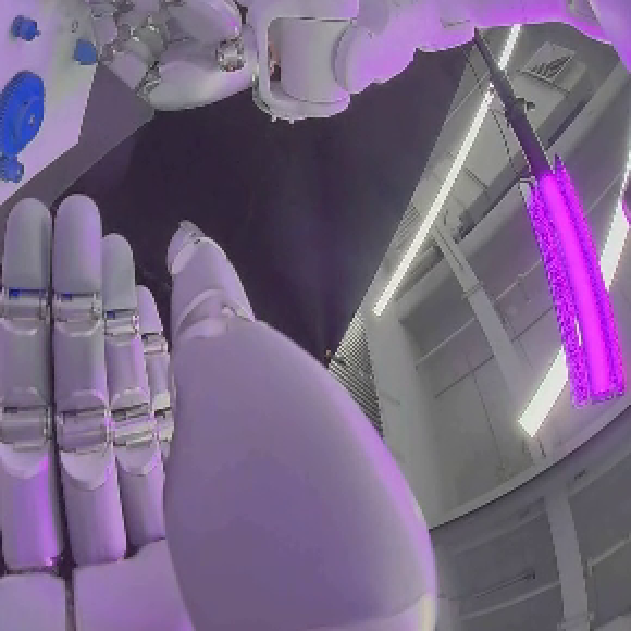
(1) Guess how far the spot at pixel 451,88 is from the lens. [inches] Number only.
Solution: 51.9
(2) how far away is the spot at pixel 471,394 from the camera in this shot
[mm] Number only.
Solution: 2703
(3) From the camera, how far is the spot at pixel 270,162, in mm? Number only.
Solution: 1069
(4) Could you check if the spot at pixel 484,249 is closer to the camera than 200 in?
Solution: yes
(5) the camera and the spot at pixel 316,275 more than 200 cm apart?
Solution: no
